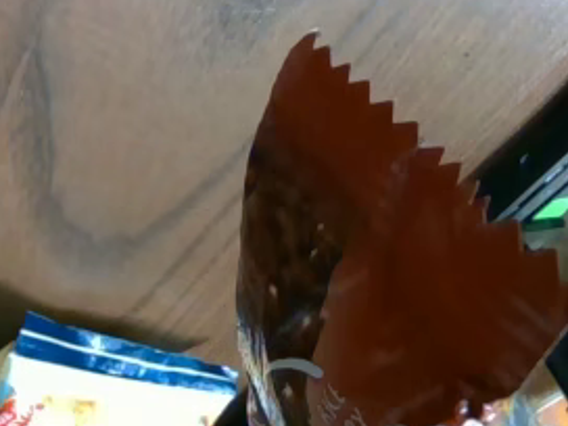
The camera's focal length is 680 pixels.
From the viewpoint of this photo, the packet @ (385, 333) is 2.7 inches away.
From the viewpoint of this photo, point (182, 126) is 7.3 inches away.
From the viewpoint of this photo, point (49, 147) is 6.8 inches away.
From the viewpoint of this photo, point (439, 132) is 9.8 inches away.
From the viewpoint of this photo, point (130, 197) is 8.0 inches away.
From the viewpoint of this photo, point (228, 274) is 10.7 inches away.
